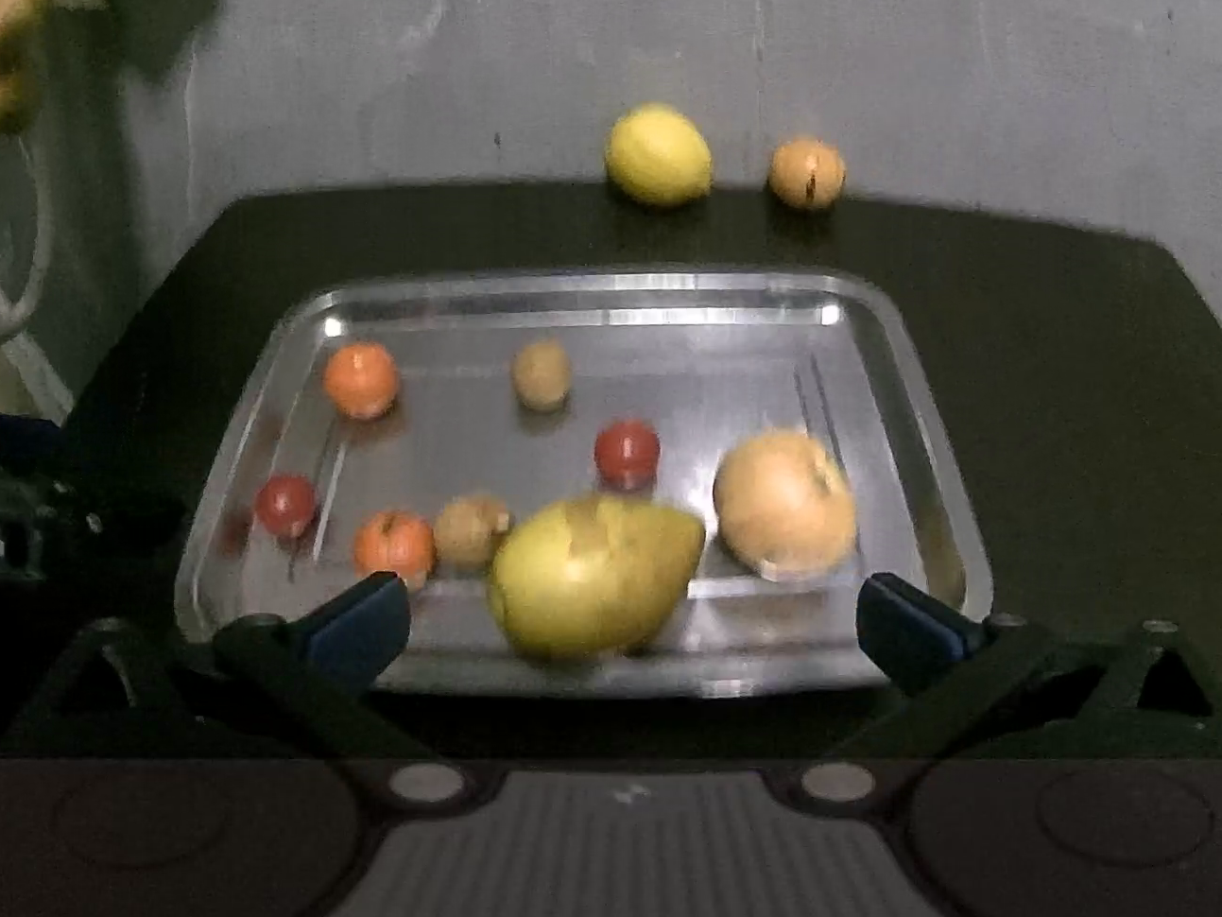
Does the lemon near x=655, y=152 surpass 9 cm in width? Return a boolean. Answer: False
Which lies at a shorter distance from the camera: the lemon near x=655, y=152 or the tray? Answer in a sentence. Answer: Checking the lemon near x=655, y=152 against the tray, the one with less depth is the tray.
